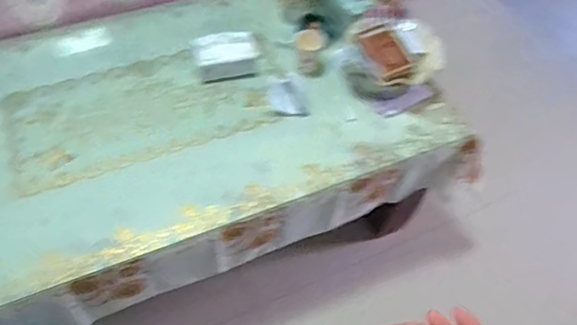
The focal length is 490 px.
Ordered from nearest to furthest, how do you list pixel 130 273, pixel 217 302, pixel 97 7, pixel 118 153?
pixel 130 273 < pixel 118 153 < pixel 217 302 < pixel 97 7

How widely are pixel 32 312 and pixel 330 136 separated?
67.7 cm

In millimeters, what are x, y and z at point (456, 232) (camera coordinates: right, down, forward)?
(495, 207, 1470)

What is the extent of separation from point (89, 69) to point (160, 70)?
8.48 inches

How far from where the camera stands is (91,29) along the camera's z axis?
1254 mm

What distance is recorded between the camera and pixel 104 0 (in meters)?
1.481

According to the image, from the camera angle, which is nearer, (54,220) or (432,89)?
(54,220)

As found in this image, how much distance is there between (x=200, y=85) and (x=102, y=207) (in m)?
0.382

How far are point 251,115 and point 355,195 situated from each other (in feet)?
0.963

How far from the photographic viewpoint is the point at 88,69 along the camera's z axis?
1236 millimetres

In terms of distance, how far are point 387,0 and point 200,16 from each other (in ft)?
1.637

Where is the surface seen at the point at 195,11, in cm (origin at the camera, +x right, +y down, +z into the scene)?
(-26.0, -42.0, 134.2)

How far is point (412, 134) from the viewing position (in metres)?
1.135

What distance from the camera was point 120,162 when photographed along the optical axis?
101.4cm

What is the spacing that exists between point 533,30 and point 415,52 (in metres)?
1.693

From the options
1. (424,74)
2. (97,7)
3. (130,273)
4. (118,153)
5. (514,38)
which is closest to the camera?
(130,273)

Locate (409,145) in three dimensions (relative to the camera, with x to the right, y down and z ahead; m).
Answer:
(0.266, -0.039, 1.093)

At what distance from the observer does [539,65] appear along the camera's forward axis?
7.435 feet

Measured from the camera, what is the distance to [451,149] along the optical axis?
3.732 ft

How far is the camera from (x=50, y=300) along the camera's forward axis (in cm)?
85.4

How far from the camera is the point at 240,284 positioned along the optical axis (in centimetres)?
129.1

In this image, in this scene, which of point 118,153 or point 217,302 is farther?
point 217,302

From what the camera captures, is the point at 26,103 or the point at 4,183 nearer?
the point at 4,183
